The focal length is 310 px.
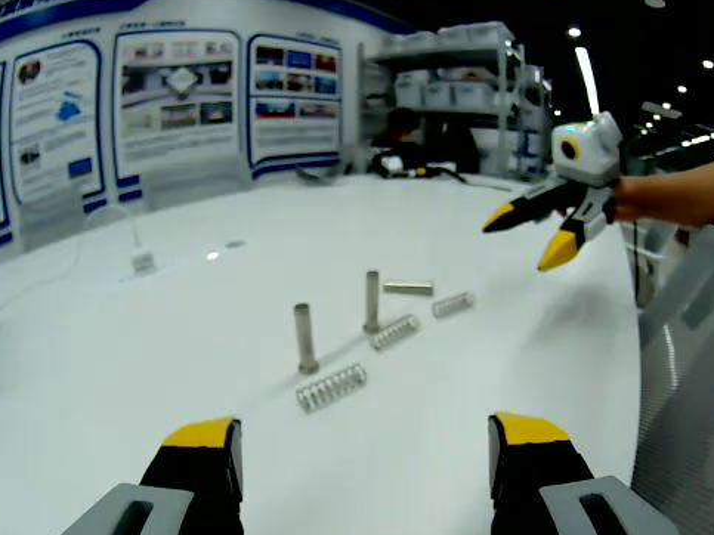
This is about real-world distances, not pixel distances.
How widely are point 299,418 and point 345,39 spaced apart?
3.102 meters

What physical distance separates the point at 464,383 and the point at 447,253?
0.286 meters

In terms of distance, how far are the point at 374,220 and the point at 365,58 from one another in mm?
2752

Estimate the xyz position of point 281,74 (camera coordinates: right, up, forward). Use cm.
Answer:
(-59.7, 152.9, 209.4)

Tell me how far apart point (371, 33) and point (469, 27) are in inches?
43.78

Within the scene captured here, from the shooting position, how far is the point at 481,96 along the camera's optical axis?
6.769 ft

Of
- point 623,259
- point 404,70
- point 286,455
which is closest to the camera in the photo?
point 286,455

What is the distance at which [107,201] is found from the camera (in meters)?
1.503

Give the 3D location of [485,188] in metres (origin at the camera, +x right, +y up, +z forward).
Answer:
(0.526, 0.326, 1.182)

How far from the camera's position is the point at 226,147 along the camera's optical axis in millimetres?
2011

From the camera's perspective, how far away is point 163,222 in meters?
0.714

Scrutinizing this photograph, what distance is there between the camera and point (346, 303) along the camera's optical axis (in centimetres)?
33.5

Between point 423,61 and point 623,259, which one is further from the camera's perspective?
point 423,61

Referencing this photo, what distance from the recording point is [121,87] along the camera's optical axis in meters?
1.311

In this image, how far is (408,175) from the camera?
4.368ft

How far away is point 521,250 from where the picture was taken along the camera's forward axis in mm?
499

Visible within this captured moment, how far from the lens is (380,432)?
181 millimetres

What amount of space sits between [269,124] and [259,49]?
637mm

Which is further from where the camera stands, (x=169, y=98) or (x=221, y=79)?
(x=221, y=79)

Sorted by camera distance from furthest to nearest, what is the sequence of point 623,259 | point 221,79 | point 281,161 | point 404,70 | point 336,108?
point 404,70 > point 336,108 > point 281,161 > point 221,79 > point 623,259

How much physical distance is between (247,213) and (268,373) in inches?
23.12

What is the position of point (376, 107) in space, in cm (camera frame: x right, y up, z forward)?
(18.9, 160.1, 283.5)

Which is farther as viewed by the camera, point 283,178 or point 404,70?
point 404,70
